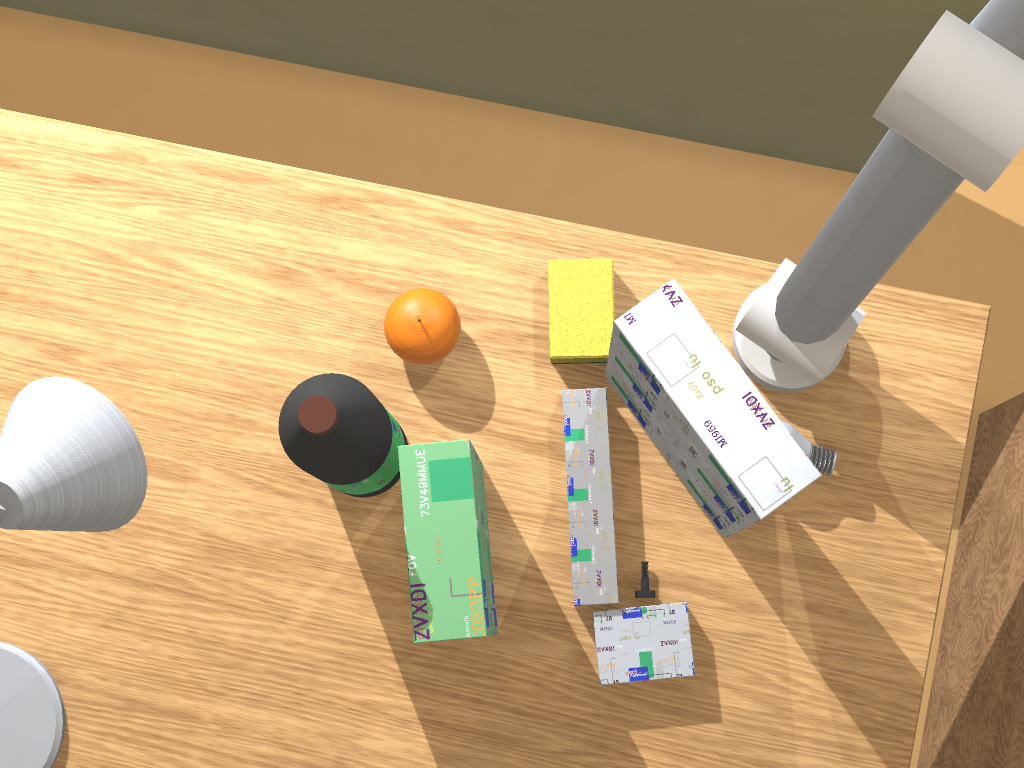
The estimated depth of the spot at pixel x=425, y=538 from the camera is 5 feet.
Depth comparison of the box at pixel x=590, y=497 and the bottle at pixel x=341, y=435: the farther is the box.
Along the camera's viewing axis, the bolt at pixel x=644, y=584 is 5 feet out.
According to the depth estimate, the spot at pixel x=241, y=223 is 6 feet from the camera.
